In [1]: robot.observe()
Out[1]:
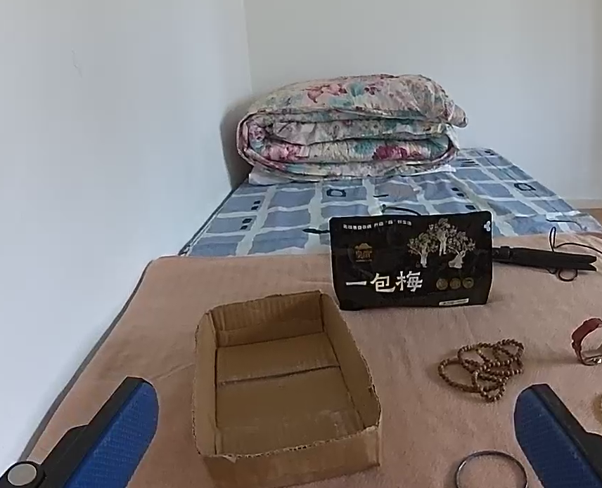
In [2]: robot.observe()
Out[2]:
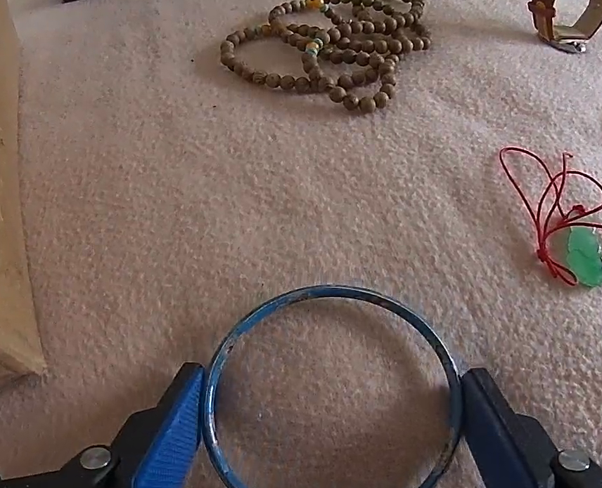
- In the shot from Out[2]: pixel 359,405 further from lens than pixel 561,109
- no
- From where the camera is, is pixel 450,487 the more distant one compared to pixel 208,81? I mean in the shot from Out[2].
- no
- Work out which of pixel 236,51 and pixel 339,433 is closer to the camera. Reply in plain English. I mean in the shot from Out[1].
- pixel 339,433
